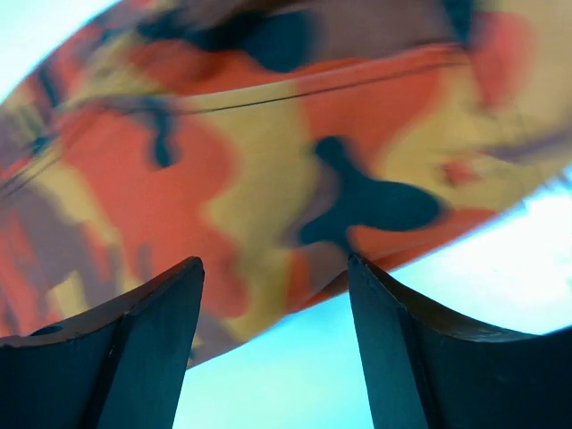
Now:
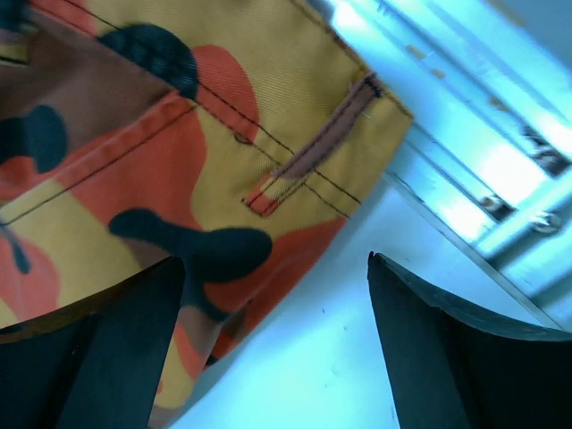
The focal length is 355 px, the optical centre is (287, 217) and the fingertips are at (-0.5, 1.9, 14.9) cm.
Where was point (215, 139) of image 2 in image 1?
[455, 100]
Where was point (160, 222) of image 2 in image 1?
[353, 157]
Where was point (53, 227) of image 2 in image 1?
[261, 128]
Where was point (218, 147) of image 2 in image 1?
[452, 108]
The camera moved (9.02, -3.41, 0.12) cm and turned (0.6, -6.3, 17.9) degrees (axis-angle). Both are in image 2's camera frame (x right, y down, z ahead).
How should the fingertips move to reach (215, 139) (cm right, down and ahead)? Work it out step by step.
In image 1: (455, 100)
Lens distortion: small
Without the rotation = (455, 100) rotated by (-0.6, 6.3, -17.9) degrees = (457, 43)
Disparity in x = 457 - 215 = 242 px
Pixels from centre = 457 - 287 = 170 px
Depth = (focal length * move right - pixels from centre * move ahead) / disparity = (355 * 9.02 - 170 * 0.12) / 242 = (3202.1 - 20.4) / 242 = 3181.7 / 242 = 13.1 cm
Right of the camera = (x - centre x) * depth / focal length = (215 - 287) * 13.1 / 355 = -2.7 cm
Down from the camera = (y - centre y) * depth / focal length = (139 - 217) * 13.1 / 355 = -2.9 cm
From the fingertips = (right, down, depth) - fingertips = (-2.7, -2.9, 13.1) - (-0.5, 1.9, 14.9) = (-2.2, -4.8, -1.8) cm
Would the fingertips close on that exact spot? no
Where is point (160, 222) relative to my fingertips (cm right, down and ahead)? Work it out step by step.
In image 1: (353, 157)
Lens distortion: small
Without the rotation = (353, 157) rotated by (-0.6, 6.3, -17.9) degrees = (372, 136)
Disparity in x = 372 - 160 = 212 px
Pixels from centre = 372 - 287 = 85 px
Depth = (focal length * move right - pixels from centre * move ahead) / disparity = (355 * 9.02 - 85 * 0.12) / 212 = (3202.1 - 10.2) / 212 = 3191.9 / 212 = 15.1 cm
Right of the camera = (x - centre x) * depth / focal length = (160 - 287) * 15.1 / 355 = -5.4 cm
Down from the camera = (y - centre y) * depth / focal length = (222 - 217) * 15.1 / 355 = 0.2 cm
From the fingertips = (right, down, depth) - fingertips = (-5.4, 0.2, 15.1) - (-0.5, 1.9, 14.9) = (-4.9, -1.7, 0.2) cm
Would the fingertips close on that exact spot? maybe
